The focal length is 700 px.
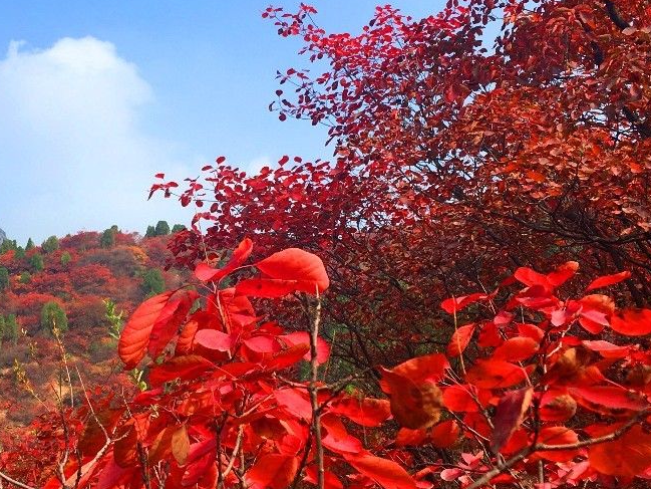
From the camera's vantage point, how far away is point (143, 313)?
4.01ft

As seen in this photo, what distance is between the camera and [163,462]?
4.94ft

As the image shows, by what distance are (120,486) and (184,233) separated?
5935 millimetres

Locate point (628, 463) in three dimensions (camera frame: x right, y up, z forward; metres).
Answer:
(0.45, -0.33, 1.13)

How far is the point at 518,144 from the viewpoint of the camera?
14.6 ft

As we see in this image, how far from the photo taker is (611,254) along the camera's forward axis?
202 inches

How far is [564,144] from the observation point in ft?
12.7

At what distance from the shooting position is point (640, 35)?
155 inches

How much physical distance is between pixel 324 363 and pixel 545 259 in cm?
428

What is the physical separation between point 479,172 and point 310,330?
138 inches

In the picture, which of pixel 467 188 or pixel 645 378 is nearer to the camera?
pixel 645 378

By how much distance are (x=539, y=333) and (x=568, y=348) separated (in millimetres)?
524

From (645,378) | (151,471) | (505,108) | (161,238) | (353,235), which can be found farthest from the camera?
(161,238)

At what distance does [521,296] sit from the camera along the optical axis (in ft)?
5.34

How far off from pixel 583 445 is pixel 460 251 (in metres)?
4.32

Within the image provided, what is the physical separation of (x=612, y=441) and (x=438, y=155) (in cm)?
433

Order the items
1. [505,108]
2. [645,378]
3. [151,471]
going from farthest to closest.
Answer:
[505,108] → [151,471] → [645,378]

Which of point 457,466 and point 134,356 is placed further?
point 457,466

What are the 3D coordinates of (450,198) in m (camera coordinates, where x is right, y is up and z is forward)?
(0.91, 0.35, 5.39)

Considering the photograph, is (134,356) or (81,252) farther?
(81,252)

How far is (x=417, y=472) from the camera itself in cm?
174

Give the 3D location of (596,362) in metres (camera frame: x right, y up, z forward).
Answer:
(0.46, -0.20, 1.29)

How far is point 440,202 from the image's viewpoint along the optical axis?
539 cm
